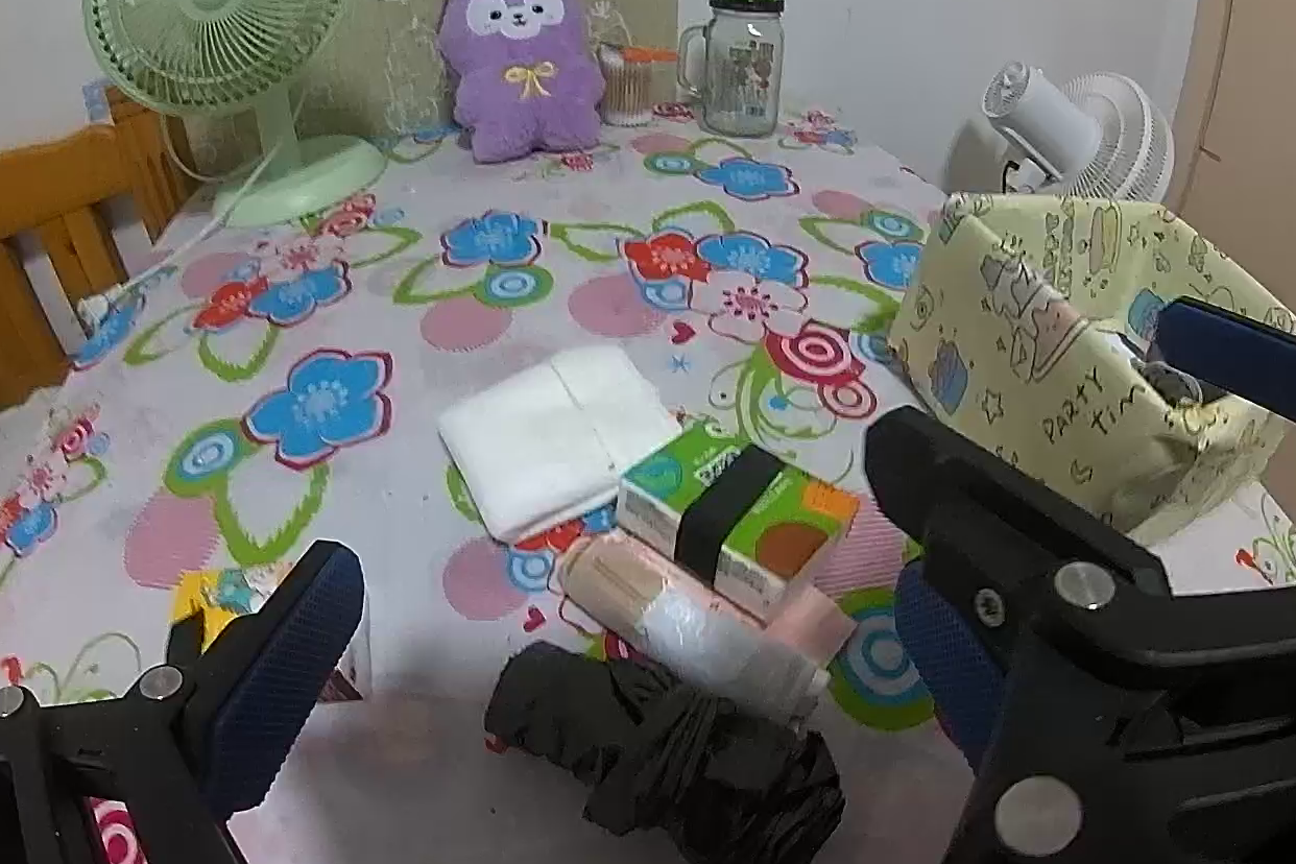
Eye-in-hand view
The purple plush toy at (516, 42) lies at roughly 0.52 m from the camera.
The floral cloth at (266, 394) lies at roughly 0.31 m from the camera.
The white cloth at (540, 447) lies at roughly 0.25 m from the camera.
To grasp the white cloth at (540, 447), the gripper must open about 0.09 m.
